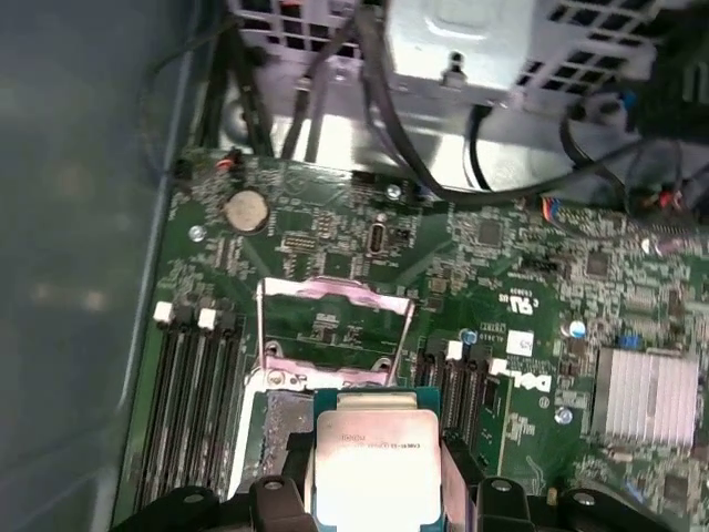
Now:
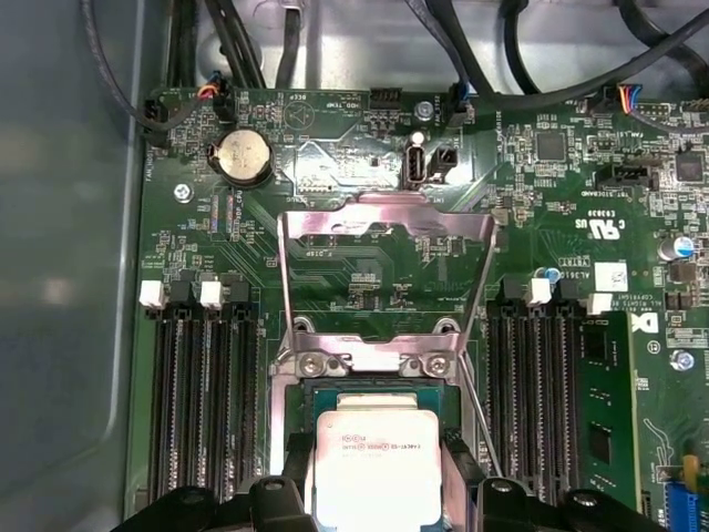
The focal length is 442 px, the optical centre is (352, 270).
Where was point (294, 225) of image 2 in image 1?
[269, 288]
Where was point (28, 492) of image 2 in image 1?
[64, 446]
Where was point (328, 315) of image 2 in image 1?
[294, 342]
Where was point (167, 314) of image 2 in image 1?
[173, 327]
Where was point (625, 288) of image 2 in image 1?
[529, 354]
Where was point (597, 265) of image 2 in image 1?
[510, 332]
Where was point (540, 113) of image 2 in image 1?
[485, 205]
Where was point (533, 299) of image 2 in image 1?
[448, 356]
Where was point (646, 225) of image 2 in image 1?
[555, 306]
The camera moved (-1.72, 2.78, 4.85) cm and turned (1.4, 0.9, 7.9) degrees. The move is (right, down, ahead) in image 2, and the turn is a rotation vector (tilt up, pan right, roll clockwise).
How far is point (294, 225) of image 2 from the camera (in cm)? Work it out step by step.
Match in image 1: (269, 288)
Lens distortion: small
Corrected for the turn = (269, 288) rotated by (-1.4, -0.9, -7.9) degrees = (266, 311)
Parallax in y = 311 − 225 = 86 px
Pixels from centre = 311 − 270 = 41 px
Depth = (focal length × move down − pixels from centre × move ahead) / parallax = (442 × 2.78 − 41 × 4.85) / 86 = (1228.76 − 198.85) / 86 = 1029.91 / 86 = 12.0 cm
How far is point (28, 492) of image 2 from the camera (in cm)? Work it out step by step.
Match in image 1: (64, 446)
Lens distortion: small
Corrected for the turn = (64, 446) rotated by (-1.4, -0.9, -7.9) degrees = (79, 500)
Parallax in x = 79 − 28 = 51 px
Pixels from centre = 79 − 352 = -273 px
Depth = (focal length × move right − pixels from centre × move ahead) / parallax = (442 × (-1.72) − (-273) × 4.85) / 51 = (-760.24 − (-1324.05)) / 51 = 563.81 / 51 = 11.1 cm
